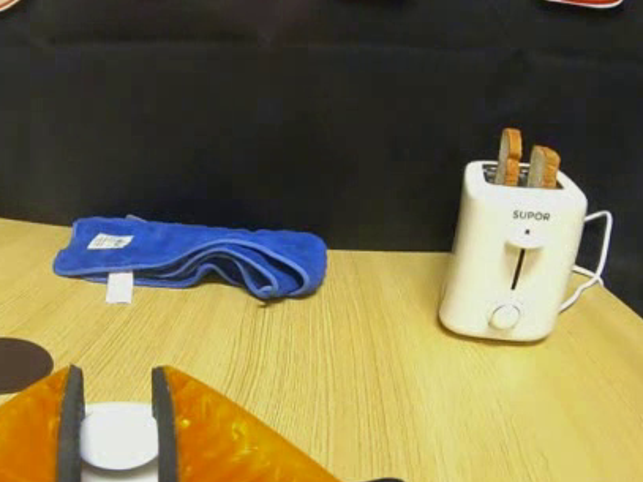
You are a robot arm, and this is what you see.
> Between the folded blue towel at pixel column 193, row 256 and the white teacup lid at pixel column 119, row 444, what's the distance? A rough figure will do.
45cm
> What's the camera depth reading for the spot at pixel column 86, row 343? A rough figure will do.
40cm
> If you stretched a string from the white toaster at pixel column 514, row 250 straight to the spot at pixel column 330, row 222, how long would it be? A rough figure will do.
29cm
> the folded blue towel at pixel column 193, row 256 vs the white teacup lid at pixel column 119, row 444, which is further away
the folded blue towel
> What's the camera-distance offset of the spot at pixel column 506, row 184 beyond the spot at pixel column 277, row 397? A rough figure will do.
10cm
